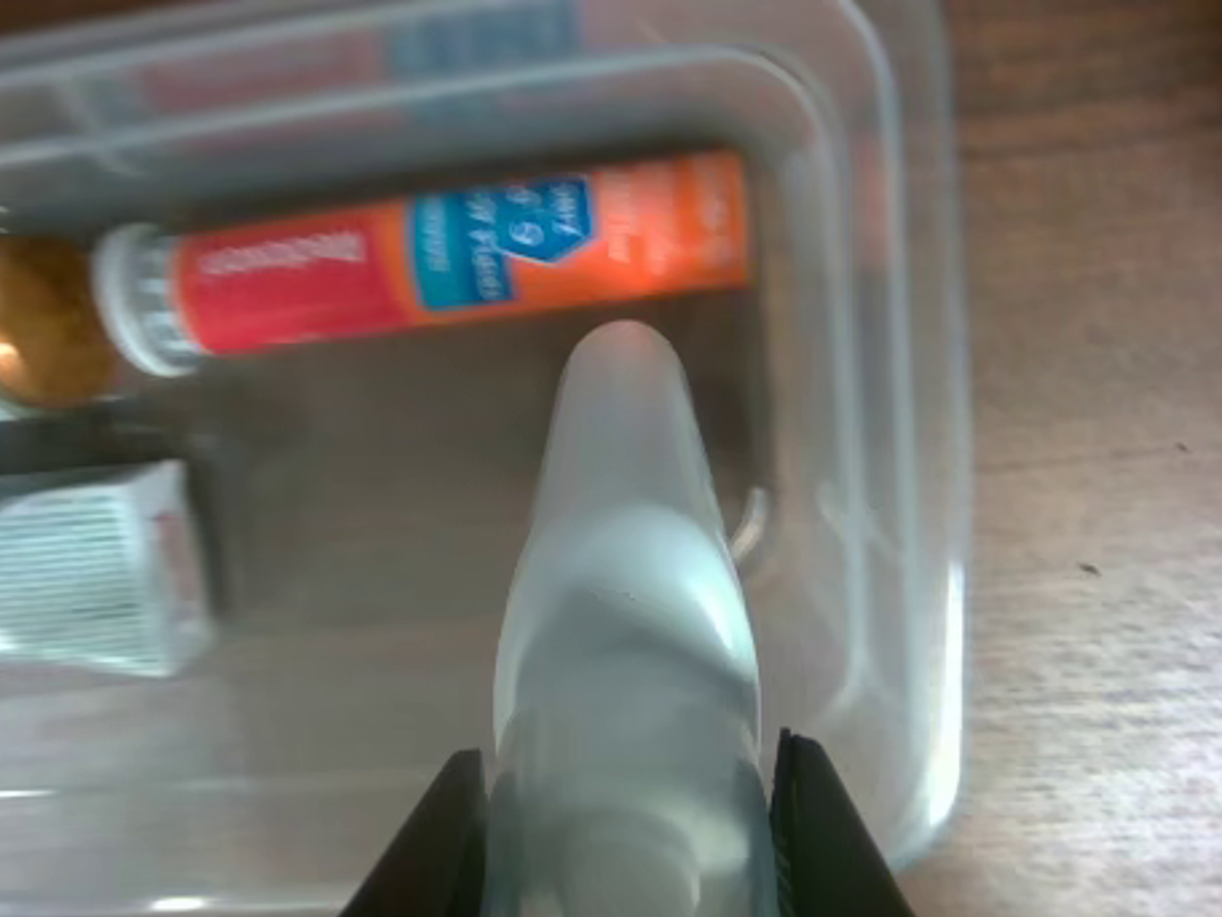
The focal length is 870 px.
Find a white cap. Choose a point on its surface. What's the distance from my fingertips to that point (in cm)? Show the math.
Where the fingertips would meet: pixel (577, 798), depth ≈ 9.5 cm
White cap: pixel (138, 250), depth ≈ 18.7 cm
Forward = object depth - fingertip depth = 18.7 - 9.5 = 9.2 cm
Right of the fingertips ≈ -9.5 cm
Down from the fingertips ≈ -8.4 cm
Distance = sqrt(forward^2 + right^2 + down^2) = sqrt(9.2^2 + (-9.5)^2 + (-8.4)^2) = 15.7 cm
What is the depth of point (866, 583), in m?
0.220
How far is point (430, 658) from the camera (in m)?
0.237
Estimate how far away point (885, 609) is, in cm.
22.2
